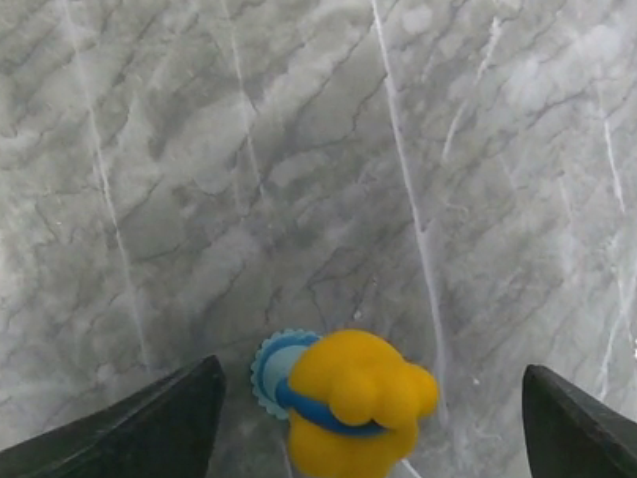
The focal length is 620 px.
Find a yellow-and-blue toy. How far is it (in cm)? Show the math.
Location: (344, 387)
Opposite edges: (297, 468), (372, 334)
Size in the image = √((372 - 297)² + (468 - 334)²) = 154 px
Physical size ≈ 3.1 cm
Distance from the camera = focal length · physical size / size in the image = 620 · 3.1 / 154 = 12.5 cm
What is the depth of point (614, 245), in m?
0.209
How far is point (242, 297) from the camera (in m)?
0.158
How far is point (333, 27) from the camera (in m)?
0.161
